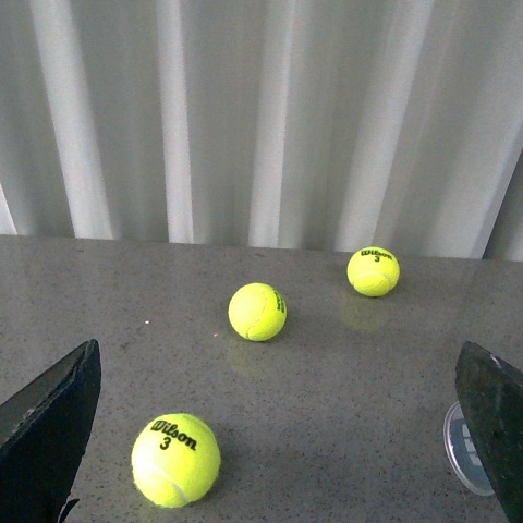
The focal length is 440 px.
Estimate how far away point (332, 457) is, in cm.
38.6
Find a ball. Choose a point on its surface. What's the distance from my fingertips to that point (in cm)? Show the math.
Where the fingertips would meet: at (273, 359), depth ~ 10.2 cm
Ball: at (175, 454), depth ~ 31.4 cm
Ahead = object depth - fingertip depth = 31.4 - 10.2 = 21.2 cm
Right of the fingertips ~ -5.2 cm
Down from the fingertips ~ 11.4 cm
Distance = sqrt(ahead**2 + right**2 + down**2) = sqrt(21.2**2 + (-5.2)**2 + 11.4**2) = 24.6 cm
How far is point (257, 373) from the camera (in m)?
0.469
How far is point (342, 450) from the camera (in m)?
0.392
